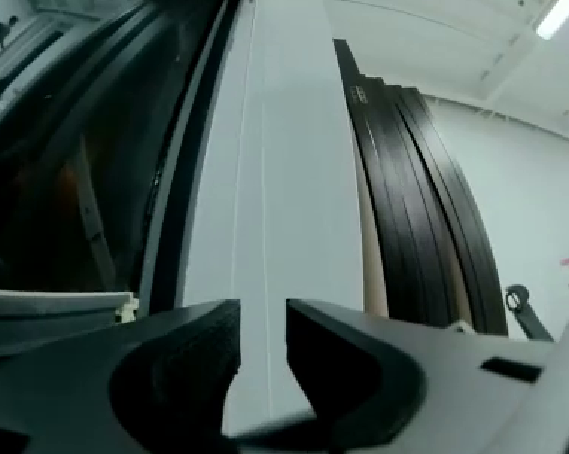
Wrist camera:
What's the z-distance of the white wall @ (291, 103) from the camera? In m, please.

Roughly 0.372 m.

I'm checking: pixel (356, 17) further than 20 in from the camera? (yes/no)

yes

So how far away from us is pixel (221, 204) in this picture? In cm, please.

Close to 31.9 cm.

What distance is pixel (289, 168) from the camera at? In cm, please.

34.2 cm or so.

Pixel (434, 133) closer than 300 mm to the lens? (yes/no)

no

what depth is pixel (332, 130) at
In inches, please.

Looks like 14.4 in.

